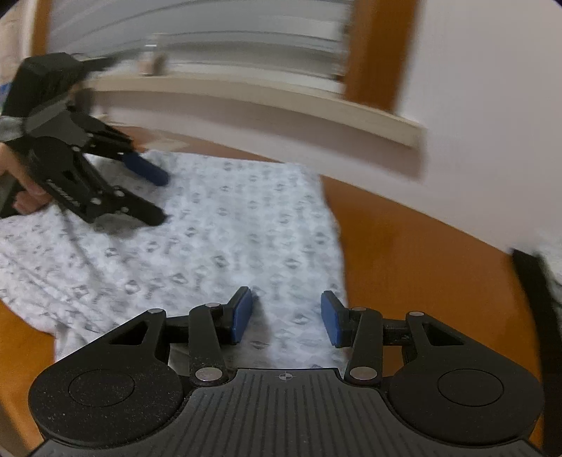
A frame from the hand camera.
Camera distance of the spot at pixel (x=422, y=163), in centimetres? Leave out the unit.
31.2

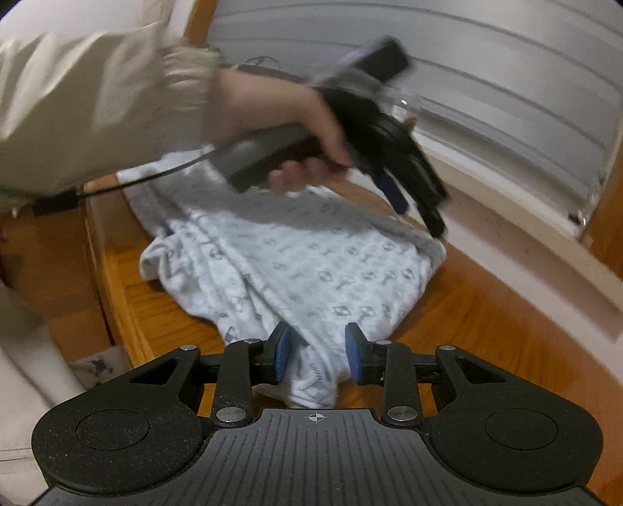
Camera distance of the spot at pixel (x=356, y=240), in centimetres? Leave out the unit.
27.4

